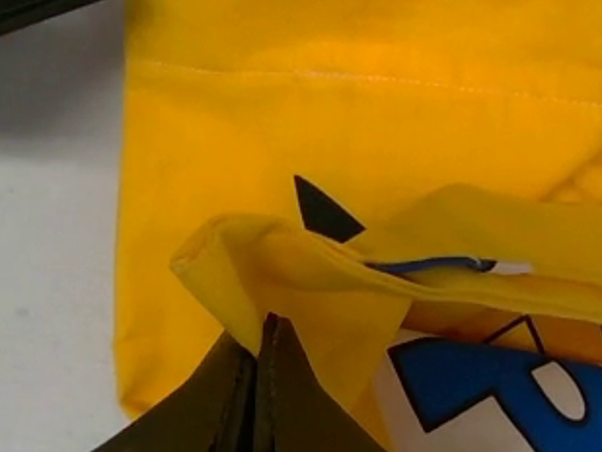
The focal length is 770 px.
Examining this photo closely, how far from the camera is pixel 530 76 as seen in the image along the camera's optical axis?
21.4cm

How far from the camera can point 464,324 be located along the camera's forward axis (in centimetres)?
19.7

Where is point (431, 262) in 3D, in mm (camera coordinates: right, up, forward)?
(28, -8, 164)

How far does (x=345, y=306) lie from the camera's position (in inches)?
6.25

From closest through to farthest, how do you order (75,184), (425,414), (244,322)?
(244,322), (425,414), (75,184)

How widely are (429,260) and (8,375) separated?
0.618ft

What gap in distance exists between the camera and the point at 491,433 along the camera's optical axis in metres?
0.187

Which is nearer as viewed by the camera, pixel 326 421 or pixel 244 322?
pixel 326 421

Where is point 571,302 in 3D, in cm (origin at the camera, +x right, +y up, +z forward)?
(6.1, -1.7, 17.0)

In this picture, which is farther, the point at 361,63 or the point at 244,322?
the point at 361,63

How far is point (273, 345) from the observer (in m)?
0.124

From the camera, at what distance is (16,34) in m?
0.266

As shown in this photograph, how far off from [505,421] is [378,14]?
0.386 feet

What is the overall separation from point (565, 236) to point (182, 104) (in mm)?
124

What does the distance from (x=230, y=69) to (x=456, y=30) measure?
6.8 centimetres

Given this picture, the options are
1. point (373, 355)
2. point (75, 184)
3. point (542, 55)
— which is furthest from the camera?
point (75, 184)

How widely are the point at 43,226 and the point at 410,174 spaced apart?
0.437 ft

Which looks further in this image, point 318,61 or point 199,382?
point 318,61

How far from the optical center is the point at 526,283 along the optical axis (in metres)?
0.169

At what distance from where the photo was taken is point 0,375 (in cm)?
28.4

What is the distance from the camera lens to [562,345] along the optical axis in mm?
203

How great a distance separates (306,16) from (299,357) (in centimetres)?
13.2

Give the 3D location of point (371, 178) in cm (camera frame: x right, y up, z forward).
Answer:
(2.1, 1.4, 23.4)
